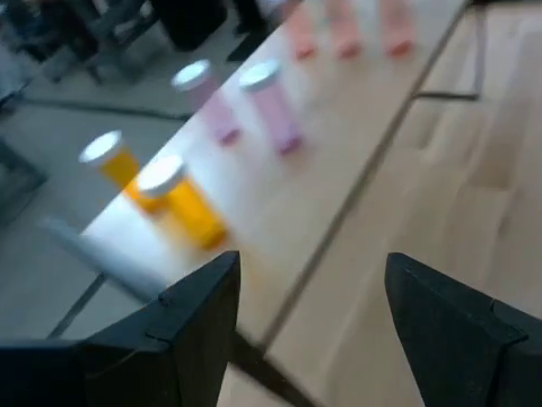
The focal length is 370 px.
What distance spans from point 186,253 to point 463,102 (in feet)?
1.270

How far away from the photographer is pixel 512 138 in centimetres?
37.9

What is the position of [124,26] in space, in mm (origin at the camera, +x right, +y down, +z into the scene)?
(-1302, -1578, 3312)

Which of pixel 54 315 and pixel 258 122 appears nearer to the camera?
pixel 258 122

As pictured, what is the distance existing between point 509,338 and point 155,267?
0.722 feet

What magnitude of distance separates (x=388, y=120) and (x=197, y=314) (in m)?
0.218

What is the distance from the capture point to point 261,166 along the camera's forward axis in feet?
0.884

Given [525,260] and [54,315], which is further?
[54,315]

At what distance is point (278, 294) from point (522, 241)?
9.58 inches

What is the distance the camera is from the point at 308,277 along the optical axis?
0.201 metres

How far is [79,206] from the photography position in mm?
2255

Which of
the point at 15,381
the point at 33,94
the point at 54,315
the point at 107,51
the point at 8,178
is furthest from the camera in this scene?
the point at 33,94

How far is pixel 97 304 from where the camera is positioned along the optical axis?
1.682 metres

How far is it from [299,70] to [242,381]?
0.286 meters

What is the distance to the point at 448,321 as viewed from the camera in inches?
2.86

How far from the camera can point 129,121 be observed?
8.975ft

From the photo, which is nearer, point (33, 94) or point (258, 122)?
point (258, 122)

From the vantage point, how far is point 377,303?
32.2 cm

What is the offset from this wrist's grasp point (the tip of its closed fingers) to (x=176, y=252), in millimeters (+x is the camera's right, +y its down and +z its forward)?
(-77, 13, 136)

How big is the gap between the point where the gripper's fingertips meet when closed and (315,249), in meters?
0.096

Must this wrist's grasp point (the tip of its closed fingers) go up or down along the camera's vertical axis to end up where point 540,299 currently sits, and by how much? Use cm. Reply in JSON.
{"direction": "down", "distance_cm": 5.5}

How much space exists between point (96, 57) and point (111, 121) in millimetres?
862

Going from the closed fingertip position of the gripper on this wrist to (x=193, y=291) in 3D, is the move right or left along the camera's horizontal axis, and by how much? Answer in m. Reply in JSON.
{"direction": "left", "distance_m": 0.031}

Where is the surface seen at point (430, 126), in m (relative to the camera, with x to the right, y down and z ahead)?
(0.194, -0.094, 0.436)

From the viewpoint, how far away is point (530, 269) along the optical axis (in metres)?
0.290

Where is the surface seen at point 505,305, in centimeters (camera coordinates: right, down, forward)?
(4.7, 2.1, 7.1)

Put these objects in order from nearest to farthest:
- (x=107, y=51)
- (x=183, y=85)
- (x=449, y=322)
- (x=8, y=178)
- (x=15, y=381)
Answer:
(x=15, y=381), (x=449, y=322), (x=183, y=85), (x=8, y=178), (x=107, y=51)
